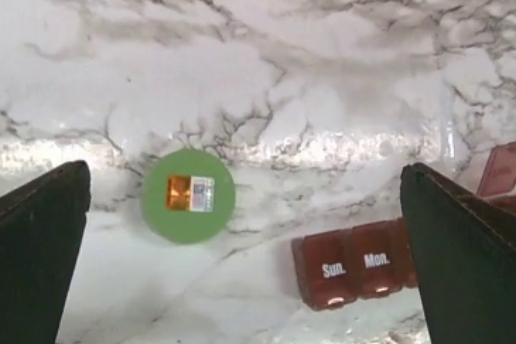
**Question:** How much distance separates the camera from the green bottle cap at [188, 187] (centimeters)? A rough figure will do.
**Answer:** 29

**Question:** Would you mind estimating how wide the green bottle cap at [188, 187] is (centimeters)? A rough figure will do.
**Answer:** 5

